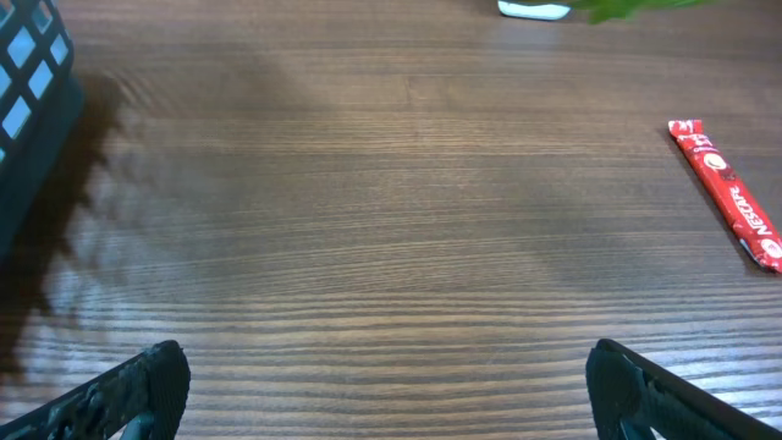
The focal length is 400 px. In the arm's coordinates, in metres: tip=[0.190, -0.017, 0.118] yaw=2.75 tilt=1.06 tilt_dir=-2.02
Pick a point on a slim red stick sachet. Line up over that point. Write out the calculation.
Slim red stick sachet: at (755, 232)
Going straight down, the gripper lands at: (365, 431)
Error right in the image ≈ 0.289 m
Error up in the image ≈ 0.136 m
Image right, in the arm's axes = (cos(yaw), sin(yaw)) = (cos(2.75), sin(2.75)) = (-0.924, 0.382)
Image up, in the arm's axes = (-sin(yaw), cos(yaw)) = (-0.382, -0.924)
Move = error right × image right + error up × image up = 0.289 × (-0.924, 0.382) + 0.136 × (-0.382, -0.924) = (-0.319, -0.015) m
Goal = tip + move = (0.190, -0.017) + (-0.319, -0.015) = (-0.129, -0.032) m
Length of the move = √((-0.319)² + (-0.015)²) = 0.319 m
Lined up before moving (within 0.02 m)? 0.319 ≥ 0.02, so no
